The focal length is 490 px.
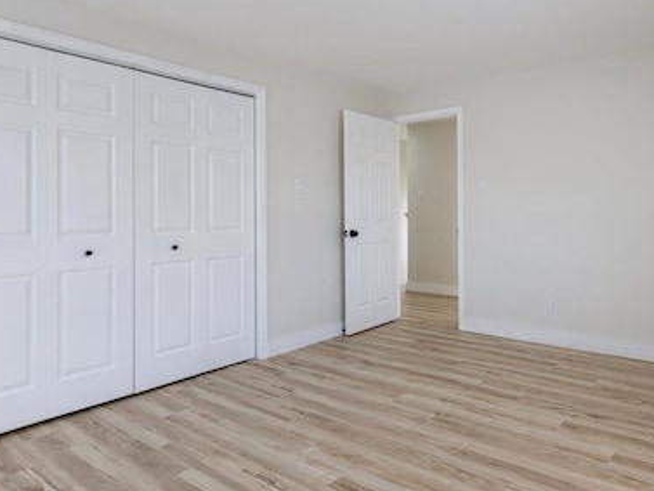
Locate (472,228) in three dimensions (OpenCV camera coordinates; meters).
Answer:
(1.45, -0.17, 4.62)

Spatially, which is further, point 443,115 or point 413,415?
point 443,115

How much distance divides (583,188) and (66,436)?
13.1ft

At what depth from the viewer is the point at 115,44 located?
10.5 feet

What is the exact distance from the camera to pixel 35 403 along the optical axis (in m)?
3.05

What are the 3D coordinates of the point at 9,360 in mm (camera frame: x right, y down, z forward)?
(-1692, 608, 2952)

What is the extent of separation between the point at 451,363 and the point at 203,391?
182 cm

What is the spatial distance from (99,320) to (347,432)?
5.62 feet

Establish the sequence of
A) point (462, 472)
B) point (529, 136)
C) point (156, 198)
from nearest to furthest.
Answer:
point (462, 472)
point (156, 198)
point (529, 136)

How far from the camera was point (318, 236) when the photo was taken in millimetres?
4551

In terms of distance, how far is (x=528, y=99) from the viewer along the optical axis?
13.6 ft

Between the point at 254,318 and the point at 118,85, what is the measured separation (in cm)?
197

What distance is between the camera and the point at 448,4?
9.19 feet

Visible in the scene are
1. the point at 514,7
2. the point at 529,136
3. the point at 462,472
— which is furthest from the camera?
the point at 529,136

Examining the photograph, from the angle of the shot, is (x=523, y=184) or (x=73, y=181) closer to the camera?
(x=73, y=181)

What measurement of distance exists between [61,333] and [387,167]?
10.5 feet

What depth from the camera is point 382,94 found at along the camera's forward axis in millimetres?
5064

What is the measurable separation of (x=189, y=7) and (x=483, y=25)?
1896mm

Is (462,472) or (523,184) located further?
(523,184)

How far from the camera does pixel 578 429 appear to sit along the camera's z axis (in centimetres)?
254

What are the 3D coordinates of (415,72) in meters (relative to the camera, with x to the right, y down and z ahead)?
(0.83, -1.61, 4.33)

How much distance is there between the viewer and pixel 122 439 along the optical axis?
282 cm

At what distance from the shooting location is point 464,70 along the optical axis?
13.9 ft
